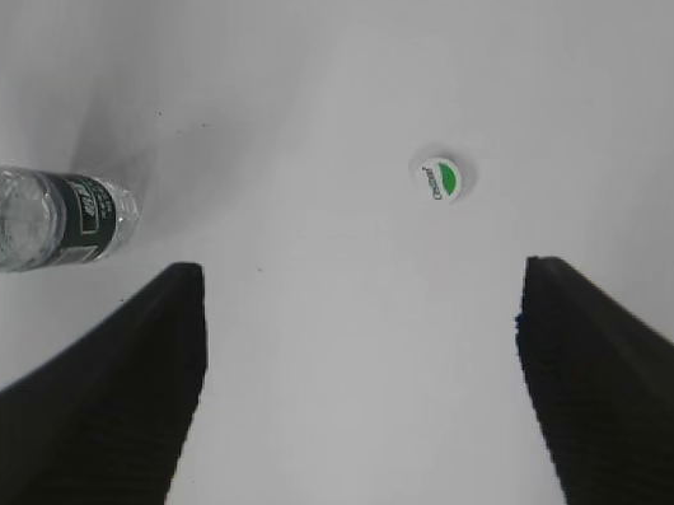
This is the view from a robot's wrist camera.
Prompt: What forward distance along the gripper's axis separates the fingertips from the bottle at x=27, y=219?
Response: 20.1 cm ahead.

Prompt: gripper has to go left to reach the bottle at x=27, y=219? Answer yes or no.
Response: yes

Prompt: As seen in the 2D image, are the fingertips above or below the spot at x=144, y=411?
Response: The fingertips appear above the spot at x=144, y=411 in the 2D image.

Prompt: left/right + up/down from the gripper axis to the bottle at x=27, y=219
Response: It's 17.6 cm to the left and 8.6 cm down in the gripper's frame.

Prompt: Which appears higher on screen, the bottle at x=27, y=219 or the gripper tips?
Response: The bottle at x=27, y=219 is higher in the picture.

